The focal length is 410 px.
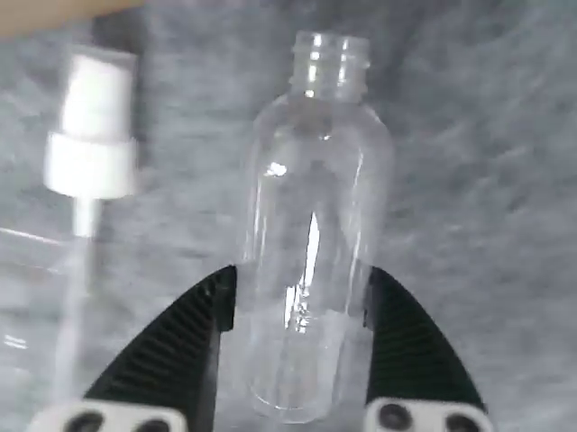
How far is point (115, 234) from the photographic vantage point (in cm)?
17.1

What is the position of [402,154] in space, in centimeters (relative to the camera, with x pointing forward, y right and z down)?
(14.2, 3.7, -2.2)

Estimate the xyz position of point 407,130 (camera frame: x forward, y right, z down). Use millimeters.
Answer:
(137, 37, -29)

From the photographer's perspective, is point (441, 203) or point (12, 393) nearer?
point (441, 203)

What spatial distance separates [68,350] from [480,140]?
0.205 metres

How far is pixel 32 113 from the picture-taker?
151 mm

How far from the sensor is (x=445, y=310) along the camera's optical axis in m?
0.169

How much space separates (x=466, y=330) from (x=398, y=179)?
0.077 metres

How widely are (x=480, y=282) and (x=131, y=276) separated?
14.7 centimetres

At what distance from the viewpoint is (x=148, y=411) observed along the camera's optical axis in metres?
0.074

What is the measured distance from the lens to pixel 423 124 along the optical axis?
0.136m

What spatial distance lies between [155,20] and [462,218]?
127mm

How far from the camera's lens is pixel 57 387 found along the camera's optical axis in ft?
0.682

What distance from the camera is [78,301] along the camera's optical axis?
0.612 feet

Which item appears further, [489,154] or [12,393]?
[12,393]

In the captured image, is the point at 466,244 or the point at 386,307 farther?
the point at 466,244

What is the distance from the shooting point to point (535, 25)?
12.1cm
